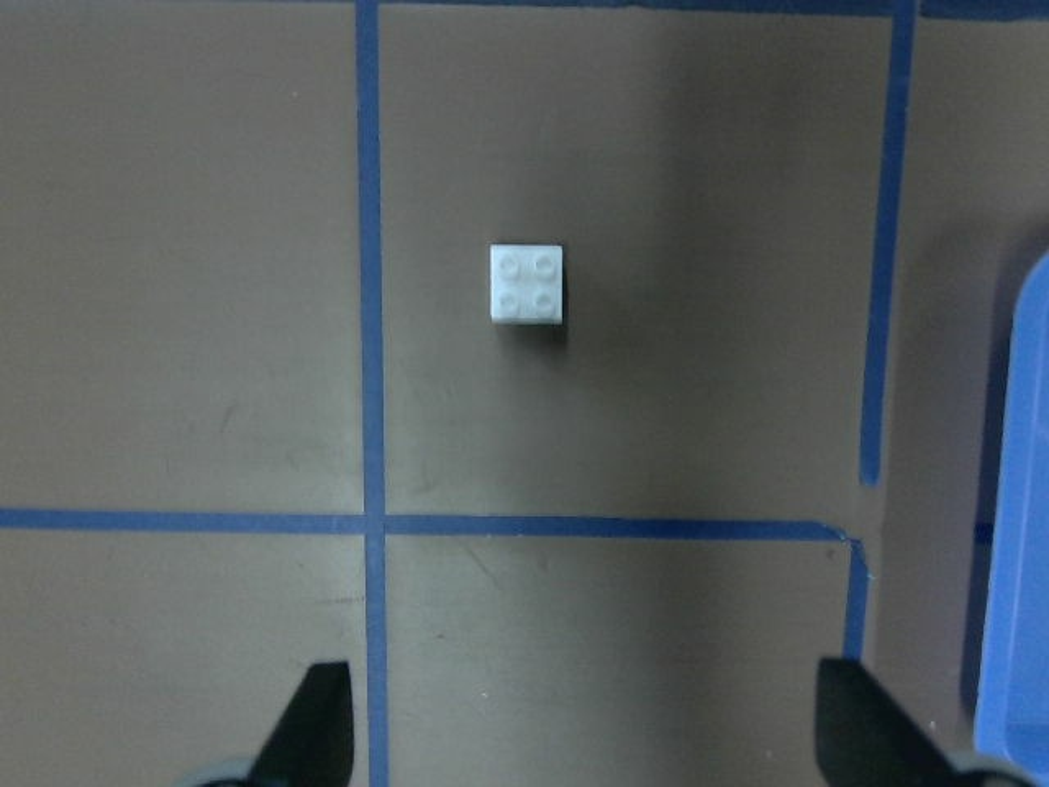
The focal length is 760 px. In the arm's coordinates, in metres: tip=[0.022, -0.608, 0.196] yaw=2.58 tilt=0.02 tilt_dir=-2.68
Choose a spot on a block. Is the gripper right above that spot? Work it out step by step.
Block: pixel (526, 271)
Where the gripper would land: (553, 470)
Error right in the picture ≈ -0.011 m
Error up in the picture ≈ 0.096 m
Picture right, in the arm's axes = (cos(yaw), sin(yaw)) = (cos(2.58), sin(2.58)) = (-0.846, 0.533)
Picture up, in the arm's axes = (-sin(yaw), cos(yaw)) = (-0.533, -0.846)
Move = error right × picture right + error up × picture up = -0.011 × (-0.846, 0.533) + 0.096 × (-0.533, -0.846) = (-0.042, -0.087) m
New position = tip + move = (0.022, -0.608) + (-0.042, -0.087) = (-0.020, -0.695) m
Distance to move = √((-0.042)² + (-0.087)²) = 0.097 m
Lined up (within 0.02 m)? 0.097 ≥ 0.02, so no
